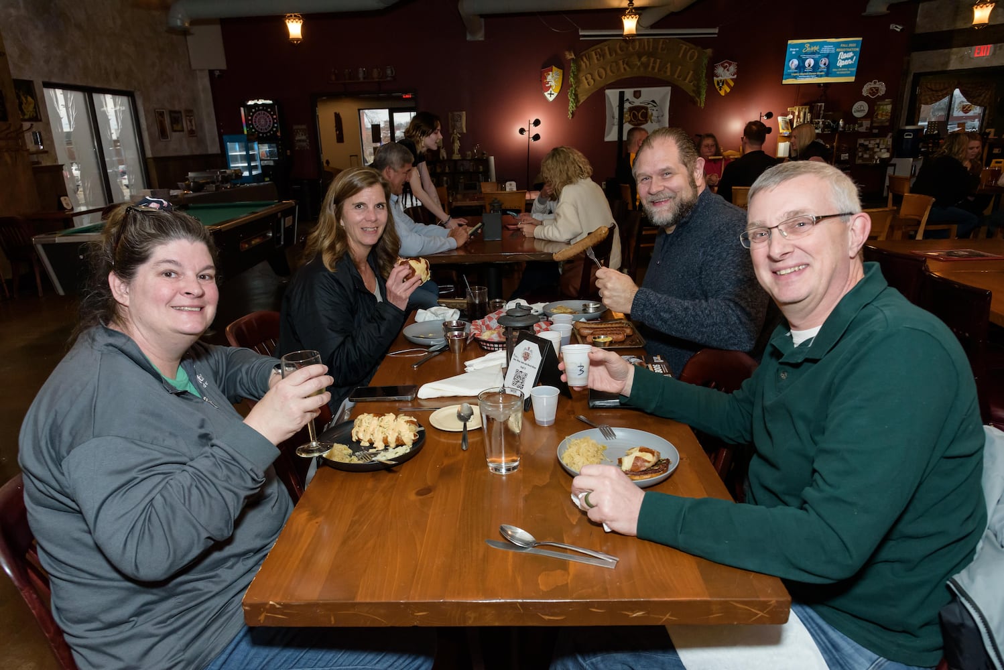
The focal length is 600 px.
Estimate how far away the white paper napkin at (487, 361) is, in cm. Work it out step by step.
Edge pixels: (465, 364), (505, 357)
Actual size ≈ 13.8 cm
Size in pixels = √((505 - 465)² + (364 - 357)²) = 41 px
Depth = focal length · actual size / size in pixels = 600 · 13.8 / 41 = 202.0 cm
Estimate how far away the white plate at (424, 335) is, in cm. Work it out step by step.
Edge pixels: (402, 333), (443, 329)
Actual size ≈ 16.0 cm
Size in pixels = √((443 - 402)² + (333 - 329)²) = 41 px
Depth = focal length · actual size / size in pixels = 600 · 16.0 / 41 = 234.1 cm
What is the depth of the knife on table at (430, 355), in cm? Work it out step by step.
Edge pixels: (412, 366), (448, 344)
Actual size ≈ 15.7 cm
Size in pixels = √((448 - 412)² + (366 - 344)²) = 42 px
Depth = focal length · actual size / size in pixels = 600 · 15.7 / 42 = 224.3 cm
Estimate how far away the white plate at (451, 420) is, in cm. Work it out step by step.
Edge pixels: (428, 418), (481, 418)
Actual size ≈ 14.2 cm
Size in pixels = 481 - 428 = 53 px
Depth = focal length · actual size / size in pixels = 600 · 14.2 / 53 = 160.8 cm
